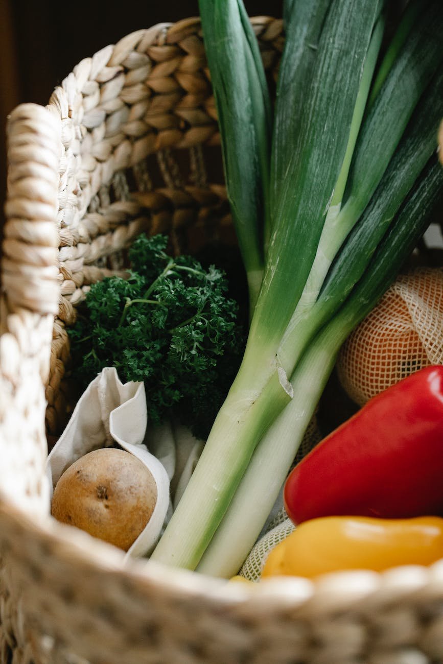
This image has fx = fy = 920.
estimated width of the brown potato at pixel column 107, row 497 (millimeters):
65
